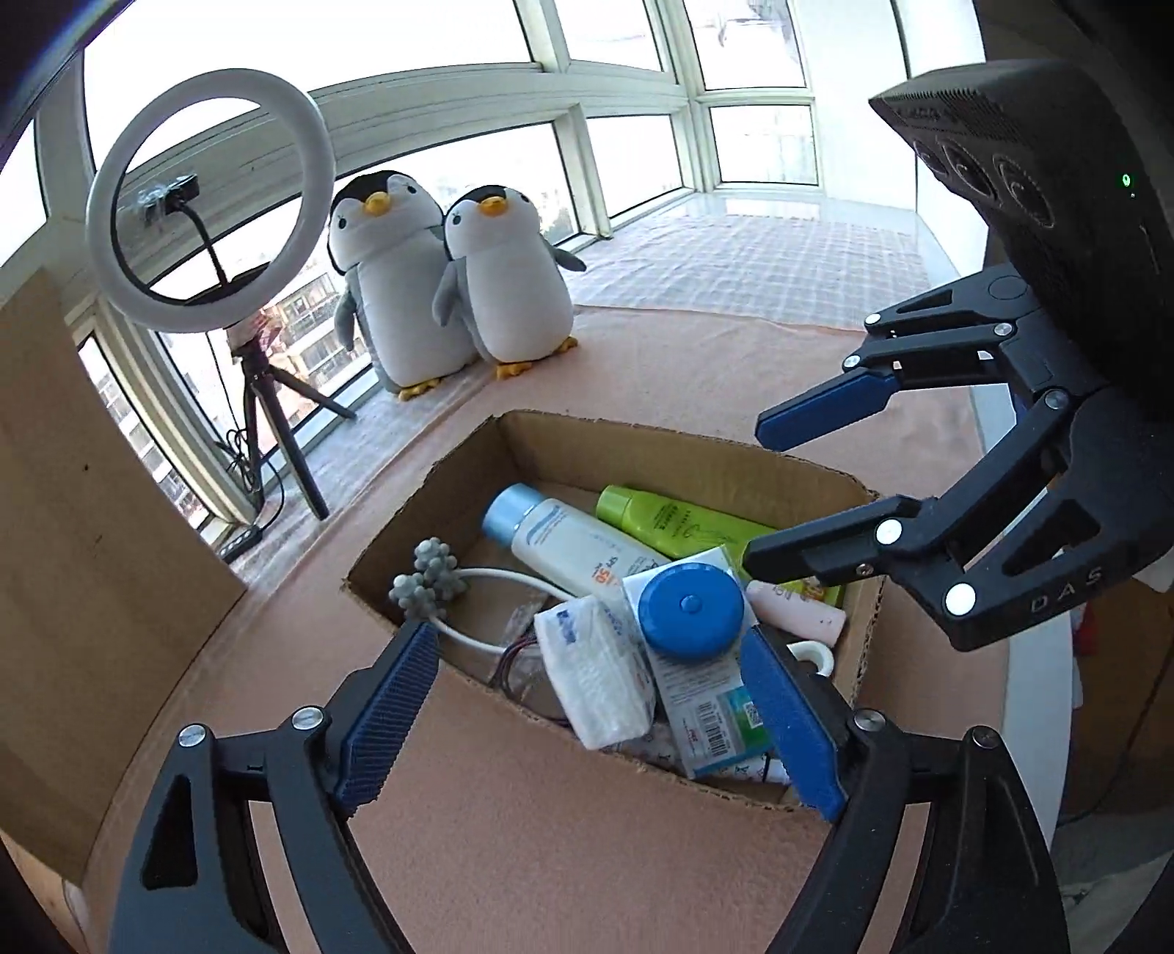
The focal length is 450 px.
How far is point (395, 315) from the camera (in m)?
0.462
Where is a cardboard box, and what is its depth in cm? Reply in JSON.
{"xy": [569, 459], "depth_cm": 31.5}
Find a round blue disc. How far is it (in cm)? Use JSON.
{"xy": [690, 610], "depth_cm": 19.6}
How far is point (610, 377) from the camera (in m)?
0.445
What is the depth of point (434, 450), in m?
0.420
